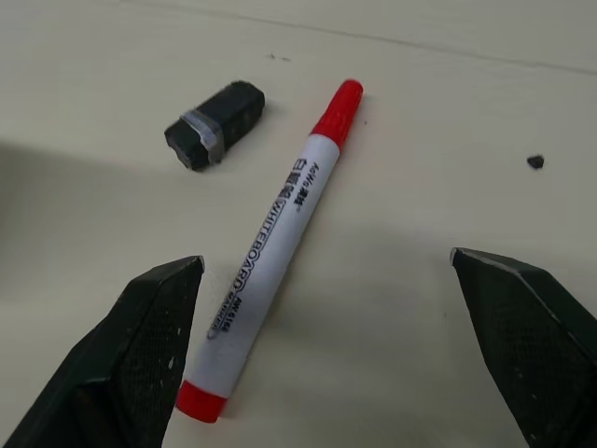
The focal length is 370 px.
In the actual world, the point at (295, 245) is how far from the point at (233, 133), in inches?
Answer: 2.1 inches.
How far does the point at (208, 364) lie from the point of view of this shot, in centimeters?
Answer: 10.7 centimeters.
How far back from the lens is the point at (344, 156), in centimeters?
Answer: 15.1 centimeters.
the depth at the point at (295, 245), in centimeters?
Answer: 12.5 centimeters.
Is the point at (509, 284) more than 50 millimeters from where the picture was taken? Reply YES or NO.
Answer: YES.
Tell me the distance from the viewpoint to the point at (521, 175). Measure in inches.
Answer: 5.7 inches.
